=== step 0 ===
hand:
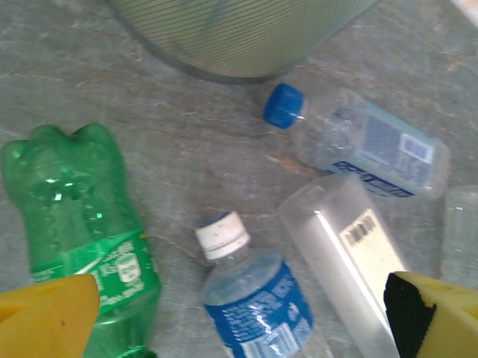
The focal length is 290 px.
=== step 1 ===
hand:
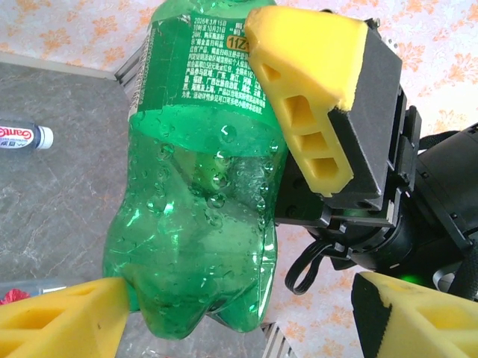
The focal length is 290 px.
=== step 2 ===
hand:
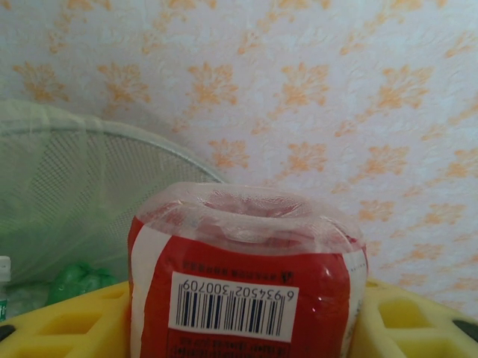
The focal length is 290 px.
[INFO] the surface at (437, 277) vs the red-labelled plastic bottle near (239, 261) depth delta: 463 millimetres
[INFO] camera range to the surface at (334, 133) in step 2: 331 millimetres
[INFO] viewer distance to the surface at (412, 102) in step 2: 297 millimetres
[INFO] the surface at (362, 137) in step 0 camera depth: 217 millimetres
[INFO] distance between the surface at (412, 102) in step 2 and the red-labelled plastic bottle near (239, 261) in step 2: 314 millimetres
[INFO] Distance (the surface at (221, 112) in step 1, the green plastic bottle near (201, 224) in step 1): 34 millimetres
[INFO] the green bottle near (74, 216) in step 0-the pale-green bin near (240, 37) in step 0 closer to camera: The green bottle
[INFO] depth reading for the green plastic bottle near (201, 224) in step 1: 87 millimetres
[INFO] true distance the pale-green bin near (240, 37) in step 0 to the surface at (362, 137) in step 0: 114 millimetres
